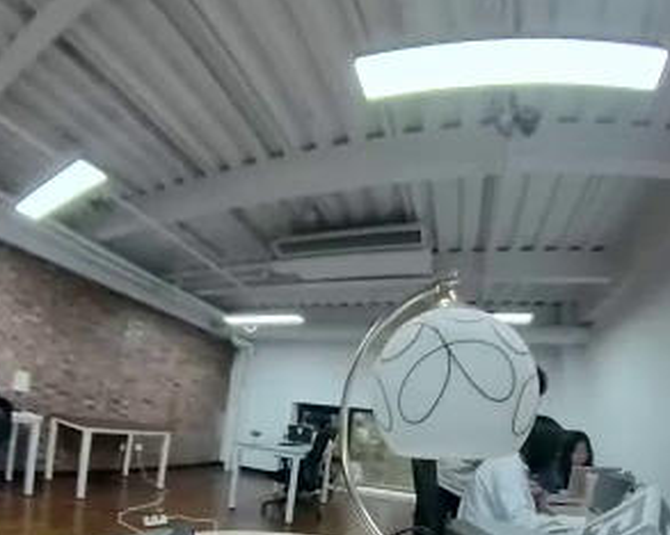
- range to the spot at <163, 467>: 3428 mm
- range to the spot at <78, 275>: 3560 mm
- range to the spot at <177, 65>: 1956 mm
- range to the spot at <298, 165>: 2626 mm
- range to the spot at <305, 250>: 3429 mm
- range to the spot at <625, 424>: 2710 mm
